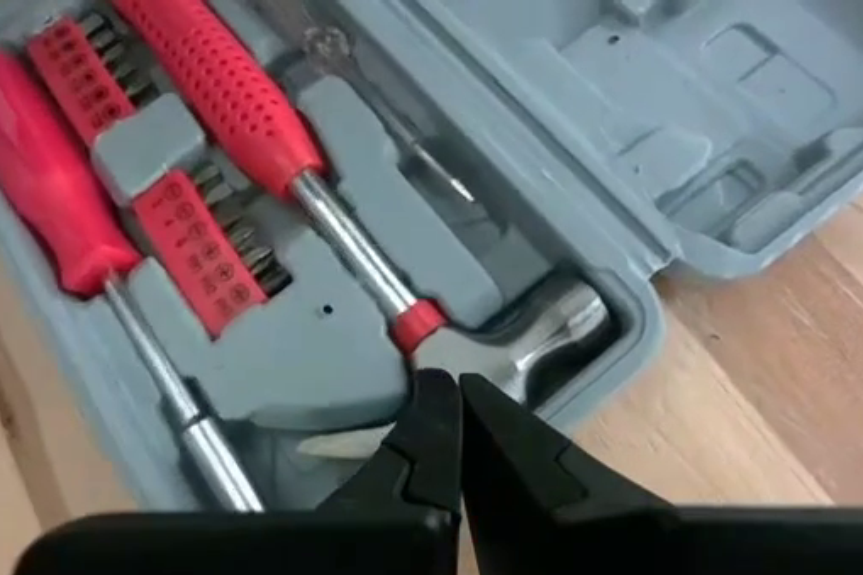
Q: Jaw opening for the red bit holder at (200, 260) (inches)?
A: Around 0.7 inches.
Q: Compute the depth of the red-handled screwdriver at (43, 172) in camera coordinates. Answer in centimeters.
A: Around 14.4 centimeters.
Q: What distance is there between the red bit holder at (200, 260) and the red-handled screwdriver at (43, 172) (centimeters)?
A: Around 5.0 centimeters.
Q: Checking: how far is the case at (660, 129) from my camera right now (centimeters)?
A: Around 14.7 centimeters.
